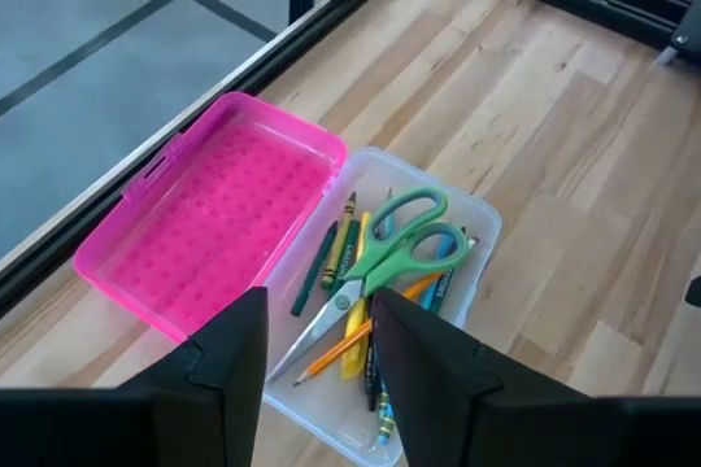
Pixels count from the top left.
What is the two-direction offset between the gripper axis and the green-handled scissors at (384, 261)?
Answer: It's 0.062 meters right and 0.071 meters down.
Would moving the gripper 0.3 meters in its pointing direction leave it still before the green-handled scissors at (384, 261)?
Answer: No.
